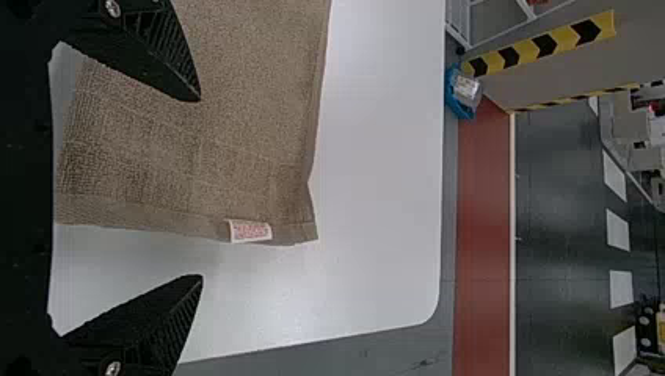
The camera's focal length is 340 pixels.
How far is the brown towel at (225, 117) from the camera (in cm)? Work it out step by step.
True size ≈ 17.2 cm
Opposite edges: (70, 109), (316, 123)
Size in pixels = √((316 − 70)² + (123 − 109)²) = 246 px
Depth = focal length × true size ÷ size in pixels = 340 × 17.2 ÷ 246 = 23.8 cm
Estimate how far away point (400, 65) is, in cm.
41.5
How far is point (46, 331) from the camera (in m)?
0.10
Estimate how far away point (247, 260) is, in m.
0.26
